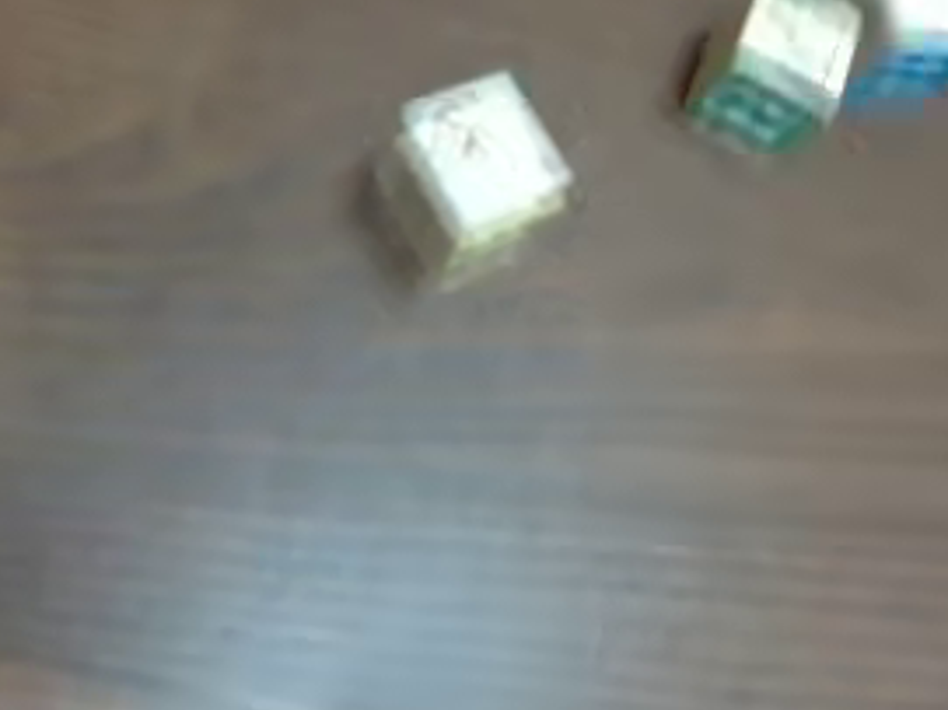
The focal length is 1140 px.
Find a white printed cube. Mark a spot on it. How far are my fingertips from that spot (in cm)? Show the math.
Where the fingertips would meet: at (356, 685), depth ≈ 9.5 cm
White printed cube: at (477, 180), depth ≈ 24.9 cm
Forward = object depth - fingertip depth = 24.9 - 9.5 = 15.4 cm
Right of the fingertips ≈ 2.5 cm
Down from the fingertips ≈ -5.6 cm
Total distance = √(forward² + right² + down²) = √(15.4² + 2.5² + (-5.6)²) = 16.6 cm
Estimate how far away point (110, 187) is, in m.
0.26
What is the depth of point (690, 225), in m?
0.30
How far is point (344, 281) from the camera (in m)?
0.27
